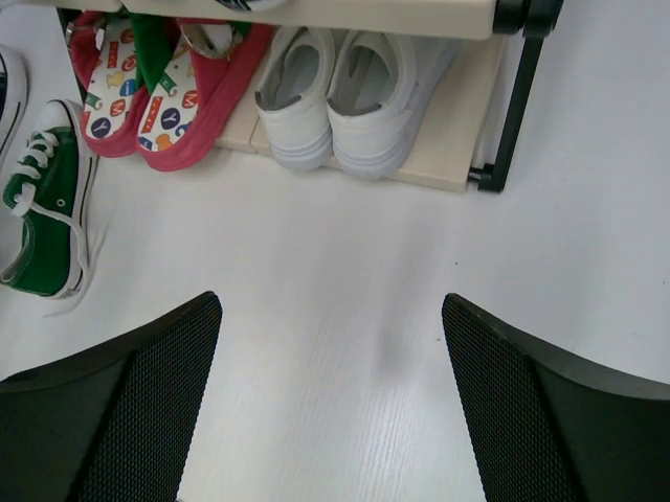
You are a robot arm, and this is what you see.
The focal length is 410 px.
What's the depth to the point at <110, 458>? Reply in plain English. -> Somewhere near 7.7 centimetres.
depth from camera for the point at <175, 122>
Reply in plain English. -> 41.7 centimetres.
What's the distance from my viewpoint to the point at <566, 293>? Reply in plain English. -> The camera is 34.6 centimetres from the point at <566, 293>.
Work out how far the point at <444, 105> is from the camera's viewpoint. Reply in plain English. -> Close to 38.4 centimetres.
What is the depth value of the point at <544, 177>? Reply in plain English. -> Somewhere near 37.3 centimetres.
Of the point at <425, 394> and the point at <479, 332>, which lies nearer to the camera? Reply in plain English. -> The nearer one is the point at <479, 332>.
